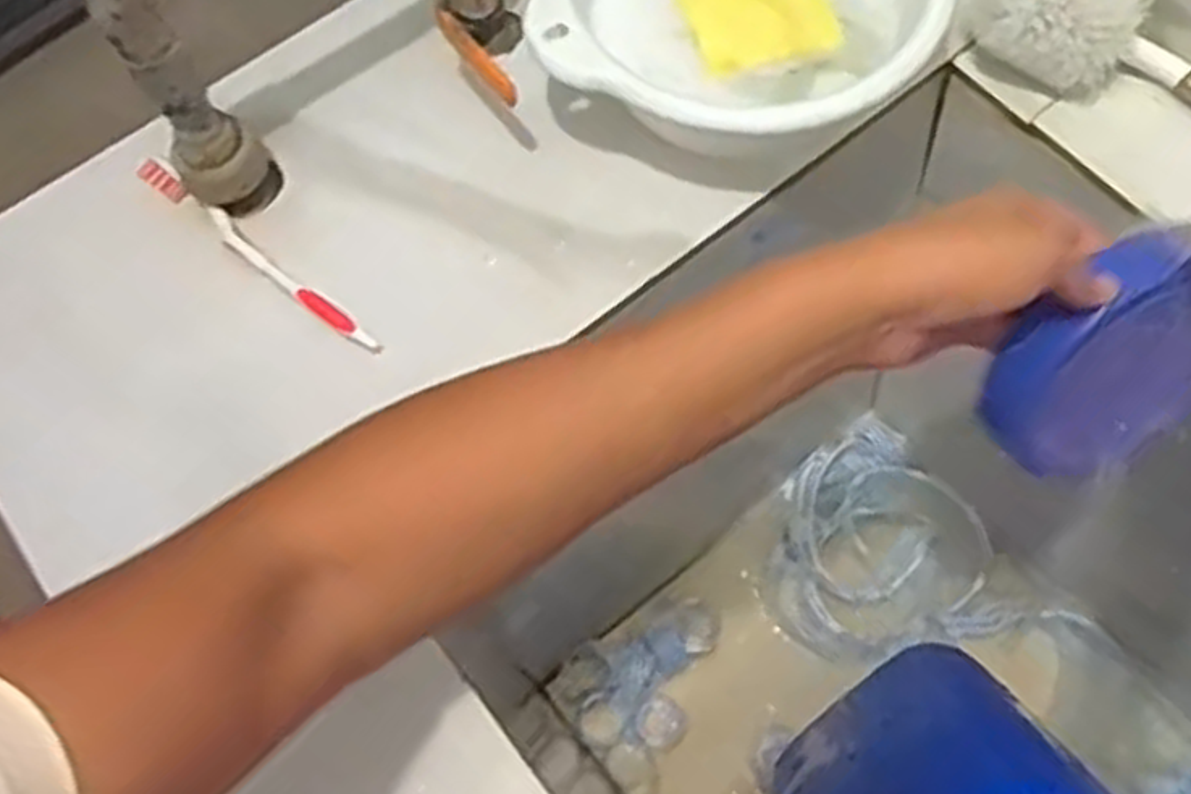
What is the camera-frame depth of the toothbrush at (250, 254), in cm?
58.6
